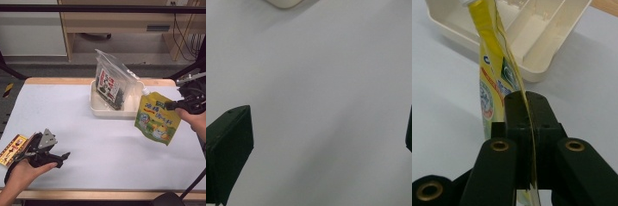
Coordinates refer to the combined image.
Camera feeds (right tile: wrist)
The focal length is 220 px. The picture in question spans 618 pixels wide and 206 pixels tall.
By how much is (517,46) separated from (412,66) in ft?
0.607

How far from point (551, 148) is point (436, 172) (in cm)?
27.8

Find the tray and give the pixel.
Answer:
[574,3]

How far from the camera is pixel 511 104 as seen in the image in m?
0.103

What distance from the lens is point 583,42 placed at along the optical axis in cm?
38.9

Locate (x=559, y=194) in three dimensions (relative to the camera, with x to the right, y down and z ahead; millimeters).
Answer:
(14, 29, 74)

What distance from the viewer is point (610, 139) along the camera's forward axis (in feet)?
1.089

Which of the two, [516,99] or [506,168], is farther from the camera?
[516,99]

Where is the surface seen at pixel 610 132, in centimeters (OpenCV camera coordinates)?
(14.0, 4.3, 33.5)

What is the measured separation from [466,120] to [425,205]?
0.295 m

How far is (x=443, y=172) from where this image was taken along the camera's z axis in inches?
12.39

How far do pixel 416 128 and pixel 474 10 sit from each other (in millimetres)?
282

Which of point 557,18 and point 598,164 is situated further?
point 557,18

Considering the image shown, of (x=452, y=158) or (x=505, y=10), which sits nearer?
(x=452, y=158)

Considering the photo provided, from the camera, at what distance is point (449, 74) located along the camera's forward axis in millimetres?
369

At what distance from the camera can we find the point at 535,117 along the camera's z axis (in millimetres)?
89

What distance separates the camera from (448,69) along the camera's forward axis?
1.224ft

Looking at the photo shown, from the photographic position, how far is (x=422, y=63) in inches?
14.84

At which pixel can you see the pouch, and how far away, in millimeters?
(495,70), 133 millimeters
